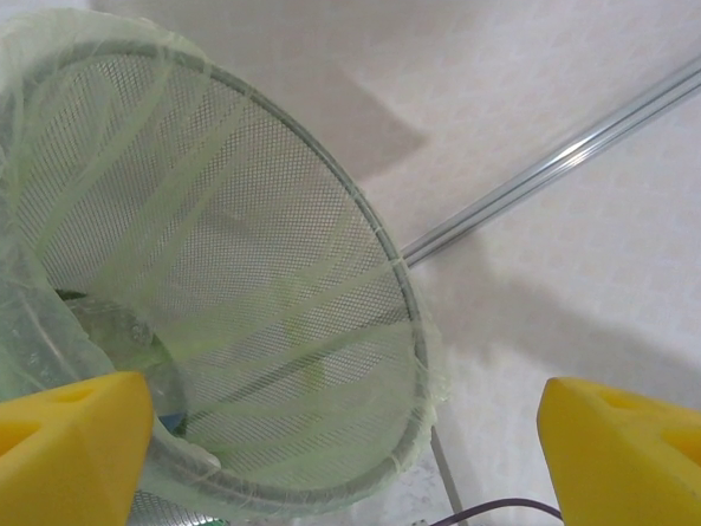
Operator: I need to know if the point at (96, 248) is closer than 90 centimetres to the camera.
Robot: yes
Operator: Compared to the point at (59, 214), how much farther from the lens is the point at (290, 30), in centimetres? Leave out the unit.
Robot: 14
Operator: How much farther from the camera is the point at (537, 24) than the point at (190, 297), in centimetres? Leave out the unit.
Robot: 9
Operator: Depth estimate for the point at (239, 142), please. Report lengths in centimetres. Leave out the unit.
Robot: 34
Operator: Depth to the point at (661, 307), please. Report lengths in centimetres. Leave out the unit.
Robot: 67
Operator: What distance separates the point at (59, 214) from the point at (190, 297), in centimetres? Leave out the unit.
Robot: 15
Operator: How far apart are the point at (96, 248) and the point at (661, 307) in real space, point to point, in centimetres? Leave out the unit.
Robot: 72
